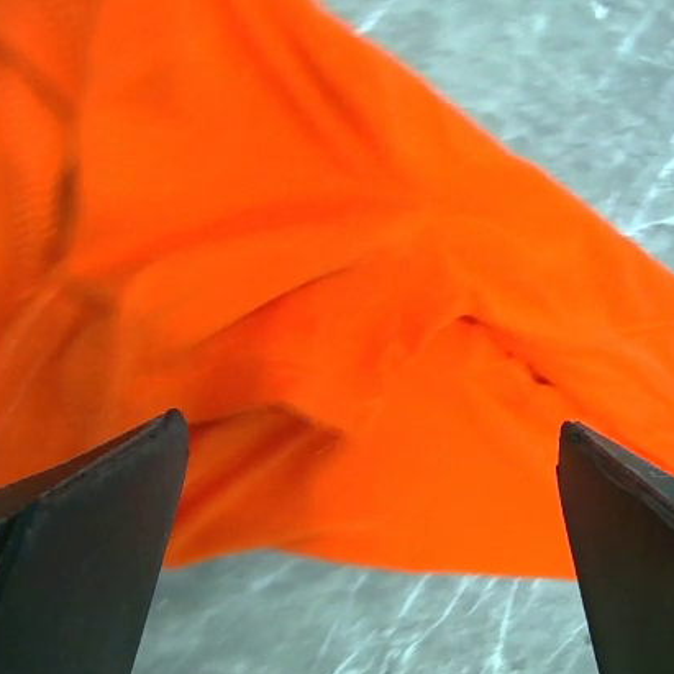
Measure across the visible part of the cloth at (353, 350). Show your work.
Physical size ≈ 21.8 cm
Endpoints: (345, 562), (365, 40)
Apparent size = sqrt((365 - 345)^2 + (562 - 40)^2) = 522 px
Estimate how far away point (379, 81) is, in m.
0.243
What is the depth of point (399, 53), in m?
0.269
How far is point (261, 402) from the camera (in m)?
0.230
